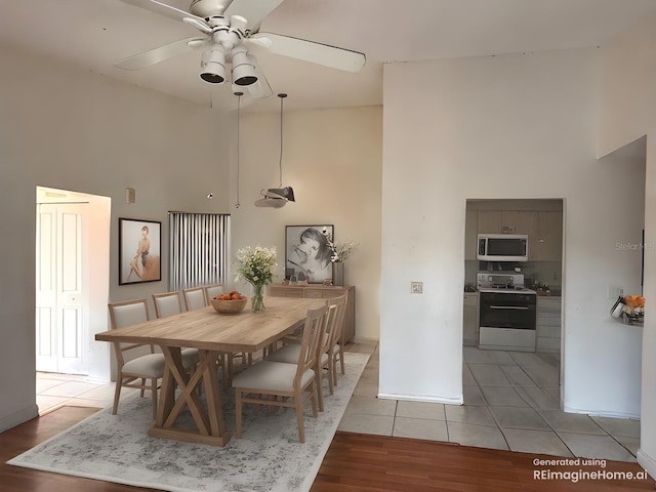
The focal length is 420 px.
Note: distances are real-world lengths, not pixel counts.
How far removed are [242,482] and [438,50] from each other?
359 cm

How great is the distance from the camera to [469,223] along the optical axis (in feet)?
20.0

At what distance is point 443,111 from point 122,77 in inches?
128

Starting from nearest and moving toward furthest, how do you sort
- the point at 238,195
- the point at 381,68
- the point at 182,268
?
the point at 381,68 → the point at 182,268 → the point at 238,195

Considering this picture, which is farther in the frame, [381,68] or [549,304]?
[549,304]

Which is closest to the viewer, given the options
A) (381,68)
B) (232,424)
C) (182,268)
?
(232,424)

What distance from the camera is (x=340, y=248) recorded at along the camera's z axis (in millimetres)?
5988

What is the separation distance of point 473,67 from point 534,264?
350cm

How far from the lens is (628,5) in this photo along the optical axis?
2844 millimetres

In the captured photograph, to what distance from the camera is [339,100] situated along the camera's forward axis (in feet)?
18.1

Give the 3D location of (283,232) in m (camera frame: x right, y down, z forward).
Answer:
(-0.66, -0.20, 6.21)

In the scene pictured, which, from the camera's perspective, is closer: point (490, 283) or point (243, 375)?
point (243, 375)

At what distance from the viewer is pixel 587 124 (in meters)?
3.57

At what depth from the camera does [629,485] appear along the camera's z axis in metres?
2.54

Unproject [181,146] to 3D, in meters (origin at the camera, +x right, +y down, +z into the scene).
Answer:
(-1.83, -1.25, 5.25)

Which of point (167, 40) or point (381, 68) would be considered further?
point (381, 68)

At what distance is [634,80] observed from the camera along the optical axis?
3010 mm

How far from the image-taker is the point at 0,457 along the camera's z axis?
9.24 feet

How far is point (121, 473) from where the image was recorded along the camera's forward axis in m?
2.58

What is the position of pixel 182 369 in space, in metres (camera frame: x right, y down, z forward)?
(-1.09, 0.93, 3.16)

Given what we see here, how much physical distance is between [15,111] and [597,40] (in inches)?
187

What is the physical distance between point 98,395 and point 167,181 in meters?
2.44

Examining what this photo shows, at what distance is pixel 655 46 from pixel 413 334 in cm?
276
